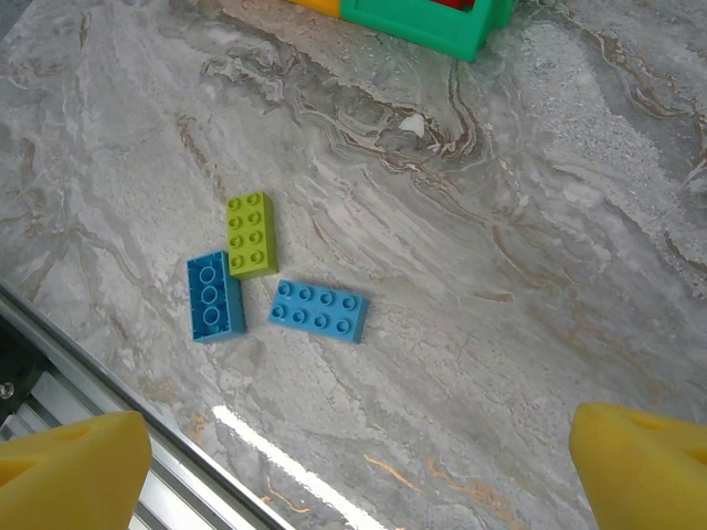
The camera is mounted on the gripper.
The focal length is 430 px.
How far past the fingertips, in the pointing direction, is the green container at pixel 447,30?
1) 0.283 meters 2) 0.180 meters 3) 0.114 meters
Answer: 1
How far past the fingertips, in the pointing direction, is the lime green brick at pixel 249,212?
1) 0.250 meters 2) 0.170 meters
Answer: 1
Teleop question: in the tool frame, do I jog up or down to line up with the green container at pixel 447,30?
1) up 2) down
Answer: 1
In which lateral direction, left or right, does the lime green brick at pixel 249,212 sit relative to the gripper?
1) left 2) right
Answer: 1
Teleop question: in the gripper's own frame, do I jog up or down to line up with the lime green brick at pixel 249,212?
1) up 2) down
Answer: 2
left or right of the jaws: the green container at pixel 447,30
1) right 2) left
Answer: 1
